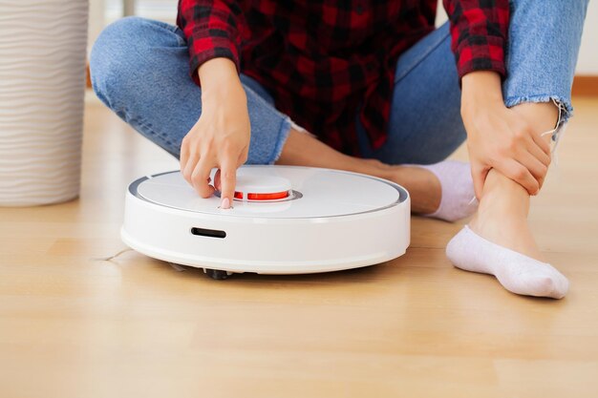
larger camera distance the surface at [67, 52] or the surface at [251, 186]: surface at [67, 52]
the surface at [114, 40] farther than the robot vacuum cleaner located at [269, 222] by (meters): 0.25
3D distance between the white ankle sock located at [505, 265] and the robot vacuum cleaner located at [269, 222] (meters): 0.30
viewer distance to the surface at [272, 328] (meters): 1.49
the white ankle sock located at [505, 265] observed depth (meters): 1.61
